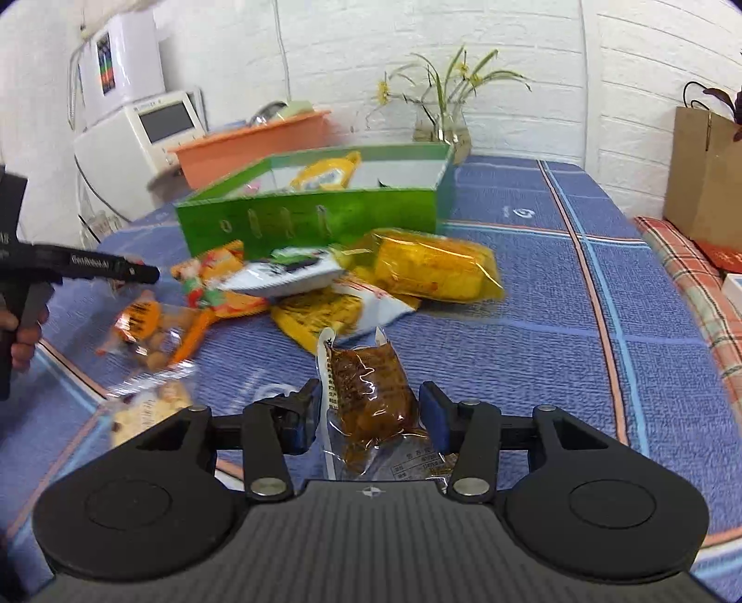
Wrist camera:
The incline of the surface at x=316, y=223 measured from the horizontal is 90°.
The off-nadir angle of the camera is 55°.
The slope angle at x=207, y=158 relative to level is 77°.
